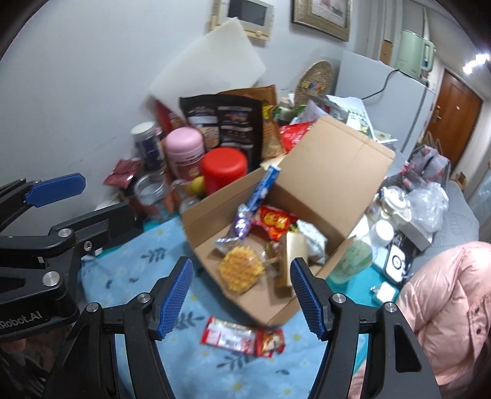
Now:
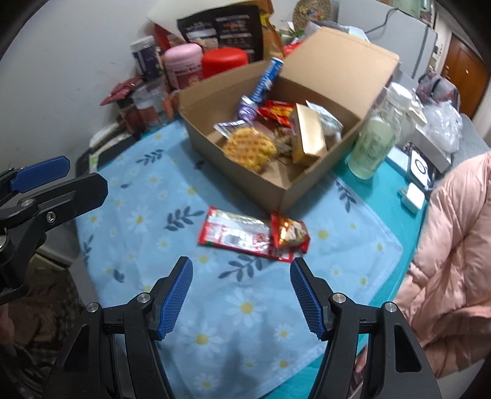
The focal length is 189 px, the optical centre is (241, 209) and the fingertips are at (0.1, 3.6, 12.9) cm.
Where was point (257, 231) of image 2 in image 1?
[246, 338]
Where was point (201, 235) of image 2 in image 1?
[203, 338]
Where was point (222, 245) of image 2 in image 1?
[219, 346]
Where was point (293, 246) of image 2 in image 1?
[272, 350]
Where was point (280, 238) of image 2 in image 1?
[263, 348]
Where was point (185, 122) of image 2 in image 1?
[185, 229]
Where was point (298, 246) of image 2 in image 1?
[276, 349]
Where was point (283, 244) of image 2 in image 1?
[264, 351]
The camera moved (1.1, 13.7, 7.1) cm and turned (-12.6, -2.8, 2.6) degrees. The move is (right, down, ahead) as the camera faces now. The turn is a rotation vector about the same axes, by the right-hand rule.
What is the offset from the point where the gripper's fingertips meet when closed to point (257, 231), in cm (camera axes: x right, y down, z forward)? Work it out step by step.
Same point in image 1: (246, 338)
Lens distortion: too large to triangulate
Depth ≈ 26.5 cm
Right of the camera = (x - centre x) · depth / focal length = (257 - 241) · 26.5 / 189 = 2.2 cm
Down from the camera = (y - centre y) · depth / focal length = (231 - 209) · 26.5 / 189 = 3.1 cm
Offset = (right, down, depth) - fingertips = (2.2, 3.1, 26.5) - (0.1, 3.6, 12.9) = (2.1, -0.5, 13.6) cm
Would the fingertips close on that exact spot? no
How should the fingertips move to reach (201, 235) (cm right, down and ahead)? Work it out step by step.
Same point in image 1: (203, 338)
Lens distortion: too large to triangulate
Depth ≈ 26.6 cm
Right of the camera ≈ -5.7 cm
Down from the camera ≈ 3.8 cm
Offset = (right, down, depth) - fingertips = (-5.7, 3.8, 26.6) - (0.1, 3.6, 12.9) = (-5.8, 0.2, 13.7) cm
Would the fingertips close on that exact spot? no
